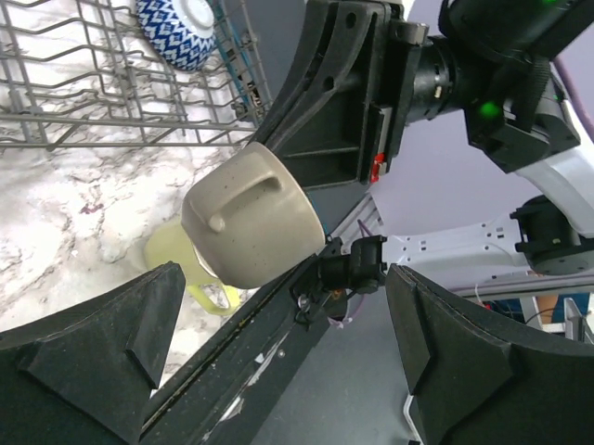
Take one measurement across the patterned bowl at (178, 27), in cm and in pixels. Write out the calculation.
Actual size: about 9.1 cm
Edges: (146, 35), (213, 35)
Size in the image = 213 - 146 = 67 px
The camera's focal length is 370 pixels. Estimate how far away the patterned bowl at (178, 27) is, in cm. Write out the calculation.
Depth = focal length * actual size / size in the image = 370 * 9.1 / 67 = 50.3 cm
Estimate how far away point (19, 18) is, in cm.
37.0
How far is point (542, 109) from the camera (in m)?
0.257
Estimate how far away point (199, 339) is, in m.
0.460
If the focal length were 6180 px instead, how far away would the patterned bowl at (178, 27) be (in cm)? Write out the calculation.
Depth = focal length * actual size / size in the image = 6180 * 9.1 / 67 = 839.4 cm
